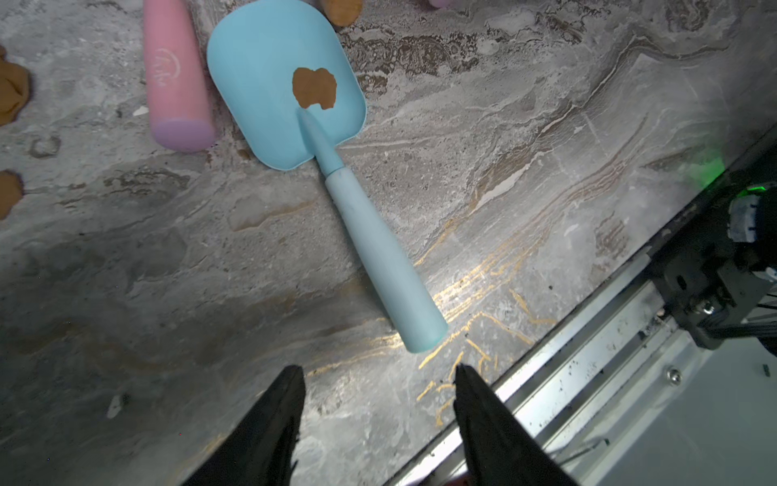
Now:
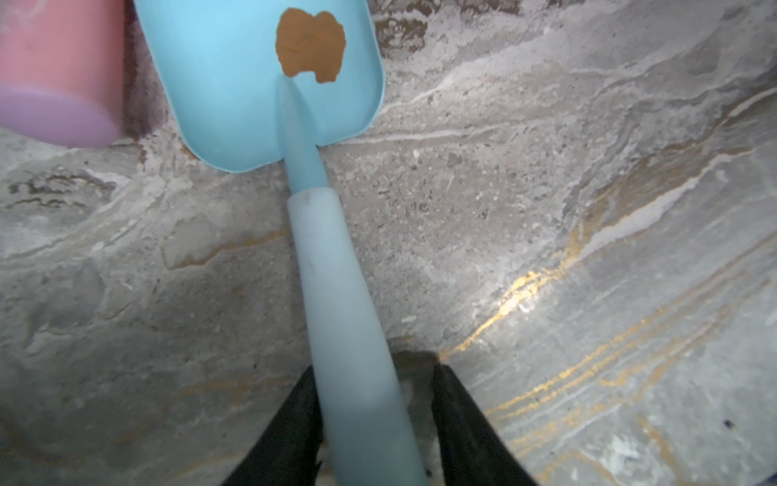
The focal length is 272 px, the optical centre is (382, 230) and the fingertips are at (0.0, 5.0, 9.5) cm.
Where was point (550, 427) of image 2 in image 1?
[468, 300]
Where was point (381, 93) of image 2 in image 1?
[364, 116]
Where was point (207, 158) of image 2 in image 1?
[263, 158]
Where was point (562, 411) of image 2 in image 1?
[473, 291]
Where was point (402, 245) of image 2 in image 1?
[381, 207]
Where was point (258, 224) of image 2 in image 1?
[293, 199]
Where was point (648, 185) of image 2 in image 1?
[507, 168]
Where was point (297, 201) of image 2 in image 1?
[334, 176]
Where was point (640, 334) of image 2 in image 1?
[508, 246]
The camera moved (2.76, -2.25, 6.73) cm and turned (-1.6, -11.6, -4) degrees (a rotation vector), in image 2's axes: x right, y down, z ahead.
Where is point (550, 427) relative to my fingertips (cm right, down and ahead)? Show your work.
Same point in image 1: (468, 300)
Lens distortion: small
Corrected for the turn = (468, 300) rotated by (1.6, 11.6, 4) degrees = (527, 306)
Disparity in y = 306 - 427 = -121 px
Pixels from centre = 306 - 230 = 76 px
Depth = (focal length * move down - pixels from centre * move ahead) / disparity = (272 * (-2.25) - 76 * 6.73) / (-121) = (-612 - 511.48) / (-121) = -1123.48 / (-121) = 9.3 cm
Right of the camera ≈ 5.7 cm
Down from the camera ≈ 6.3 cm
From the fingertips = (right, down, depth) - fingertips = (5.7, 6.3, 9.3) - (0.0, 5.0, 9.5) = (5.7, 1.3, -0.2) cm
Between the fingers? no
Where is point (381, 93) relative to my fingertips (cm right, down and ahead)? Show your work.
Same point in image 1: (364, 116)
Lens distortion: small
Corrected for the turn = (364, 116) rotated by (1.6, 11.6, 4) degrees = (428, 107)
Disparity in x = 428 - 381 = 47 px
Pixels from centre = 428 - 382 = 46 px
Depth = (focal length * move right - pixels from centre * move ahead) / disparity = (272 * 2.76 - 46 * 6.73) / 47 = (750.72 - 309.58) / 47 = 441.14 / 47 = 9.4 cm
Right of the camera ≈ 0.0 cm
Down from the camera ≈ -4.4 cm
From the fingertips = (right, down, depth) - fingertips = (0.0, -4.4, 9.4) - (0.0, 5.0, 9.5) = (0.0, -9.4, -0.1) cm
Between the fingers? no
